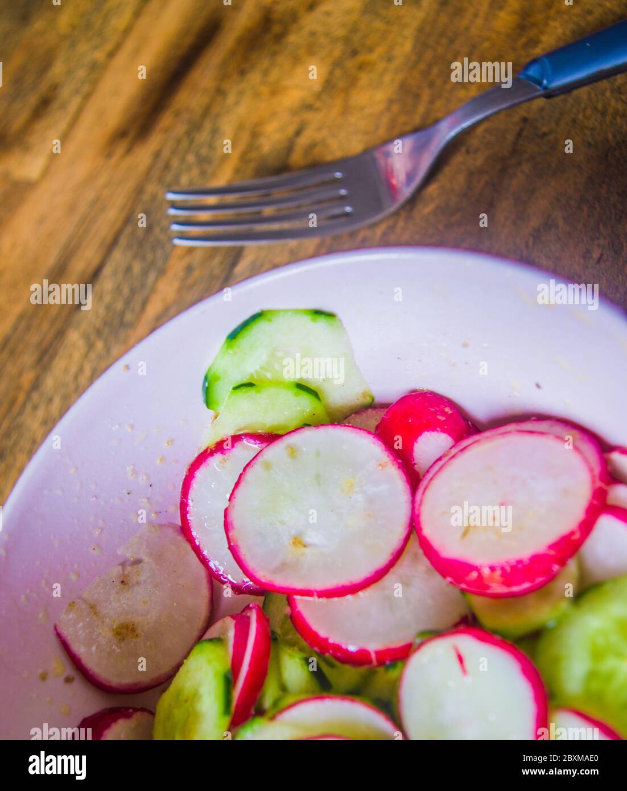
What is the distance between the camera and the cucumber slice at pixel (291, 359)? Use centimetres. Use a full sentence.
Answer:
The cucumber slice at pixel (291, 359) lies at roughly 23 centimetres from the camera.
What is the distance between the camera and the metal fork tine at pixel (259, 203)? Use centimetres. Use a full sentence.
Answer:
The metal fork tine at pixel (259, 203) lies at roughly 27 centimetres from the camera.
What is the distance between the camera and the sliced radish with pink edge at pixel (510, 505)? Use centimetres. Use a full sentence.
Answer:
The sliced radish with pink edge at pixel (510, 505) lies at roughly 21 centimetres from the camera.
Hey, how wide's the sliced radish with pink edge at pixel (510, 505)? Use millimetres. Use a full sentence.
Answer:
The sliced radish with pink edge at pixel (510, 505) is approximately 38 millimetres in width.
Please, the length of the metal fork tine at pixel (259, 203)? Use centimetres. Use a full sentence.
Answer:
The actual length of the metal fork tine at pixel (259, 203) is close to 4 centimetres.
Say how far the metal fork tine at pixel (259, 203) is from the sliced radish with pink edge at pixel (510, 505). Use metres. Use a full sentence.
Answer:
The real-world distance between the metal fork tine at pixel (259, 203) and the sliced radish with pink edge at pixel (510, 505) is approximately 0.10 metres.
